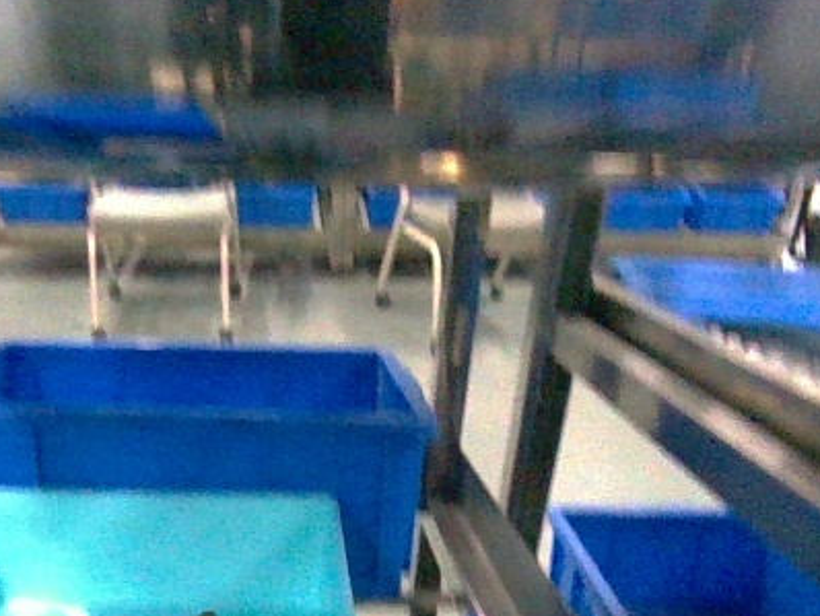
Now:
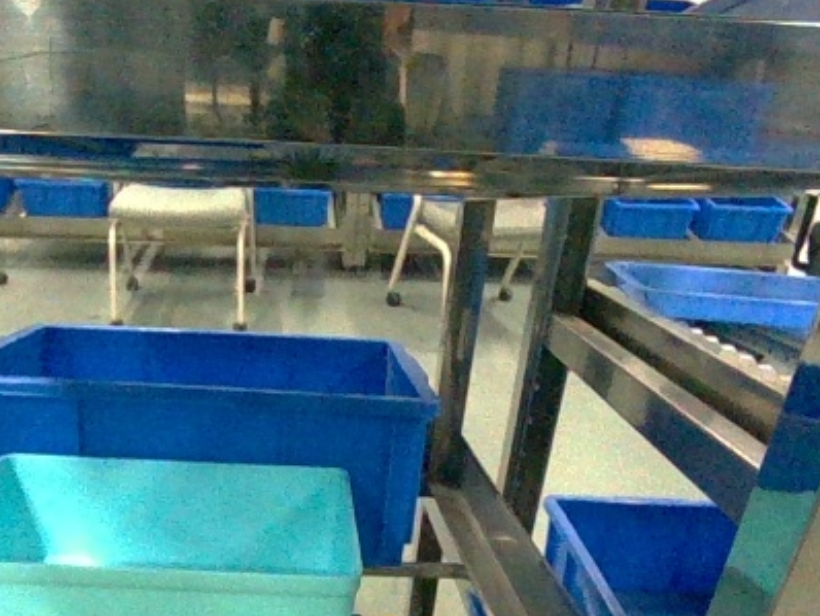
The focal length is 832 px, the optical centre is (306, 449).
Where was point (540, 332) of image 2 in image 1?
[545, 335]
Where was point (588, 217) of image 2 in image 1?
[591, 215]
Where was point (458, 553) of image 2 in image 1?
[459, 578]
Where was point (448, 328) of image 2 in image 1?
[442, 332]
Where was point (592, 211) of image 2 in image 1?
[596, 209]
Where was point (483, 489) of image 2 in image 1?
[484, 507]
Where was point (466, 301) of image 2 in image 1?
[461, 304]
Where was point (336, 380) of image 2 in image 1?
[324, 392]
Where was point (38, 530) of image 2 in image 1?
out of view
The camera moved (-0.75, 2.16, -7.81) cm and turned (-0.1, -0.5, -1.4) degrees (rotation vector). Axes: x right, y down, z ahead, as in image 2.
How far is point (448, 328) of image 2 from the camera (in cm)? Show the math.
Same point in image 1: (442, 332)
Lens distortion: small
With the camera's turn undone = (442, 332) rotated by (0.1, 0.5, 1.4) degrees = (452, 334)
Parallax in y = 334 - 328 = 6 px, too small to triangulate
Estimated depth ≈ 103.9 cm
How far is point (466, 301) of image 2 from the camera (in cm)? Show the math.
Same point in image 1: (461, 304)
Lens distortion: small
With the camera's turn undone = (461, 304) rotated by (0.1, 0.5, 1.4) degrees = (472, 306)
Parallax in x = 472 - 466 = 6 px, too small to triangulate
Estimated depth ≈ 101.9 cm
